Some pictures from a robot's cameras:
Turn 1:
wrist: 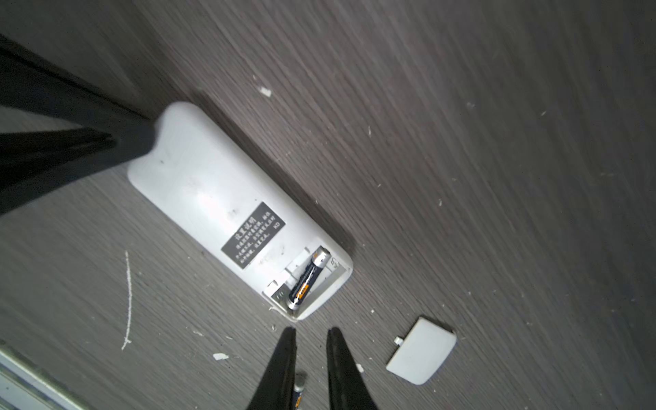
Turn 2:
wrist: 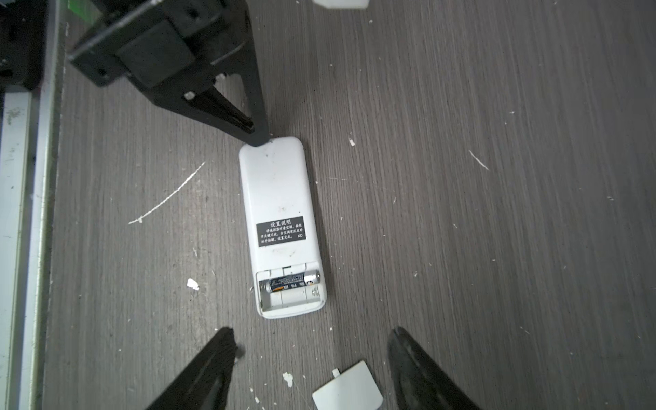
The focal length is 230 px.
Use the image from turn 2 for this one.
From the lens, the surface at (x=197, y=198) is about 19.8 cm away.
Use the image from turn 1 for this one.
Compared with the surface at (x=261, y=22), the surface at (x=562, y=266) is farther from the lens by 3.9 cm.
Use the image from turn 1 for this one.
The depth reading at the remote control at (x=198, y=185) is 12.3 cm.
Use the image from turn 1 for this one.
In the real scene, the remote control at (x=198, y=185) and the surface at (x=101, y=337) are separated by 14.8 cm, point to point.
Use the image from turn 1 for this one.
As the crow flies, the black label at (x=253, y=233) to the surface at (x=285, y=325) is 7.8 cm.
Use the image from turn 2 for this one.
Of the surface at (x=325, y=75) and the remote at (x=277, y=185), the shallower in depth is the remote at (x=277, y=185).
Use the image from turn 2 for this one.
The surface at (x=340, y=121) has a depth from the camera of 21.0 cm.
